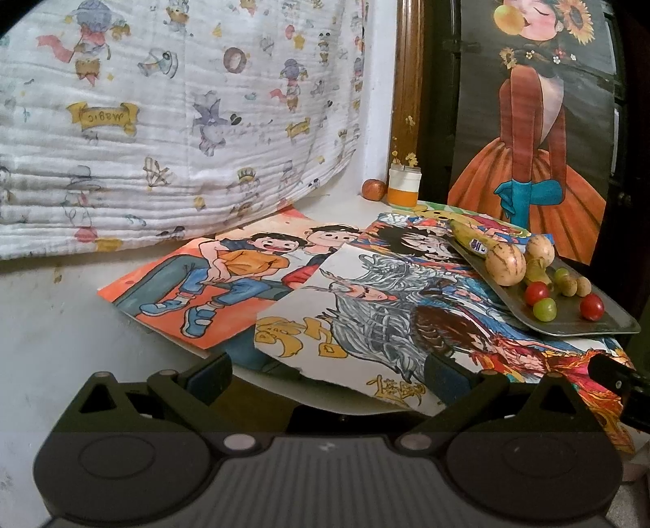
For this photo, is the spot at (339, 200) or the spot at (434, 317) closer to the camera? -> spot at (434, 317)
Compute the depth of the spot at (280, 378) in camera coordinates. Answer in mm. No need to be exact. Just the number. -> 165
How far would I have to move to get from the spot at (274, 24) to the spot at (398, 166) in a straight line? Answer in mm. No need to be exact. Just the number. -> 486
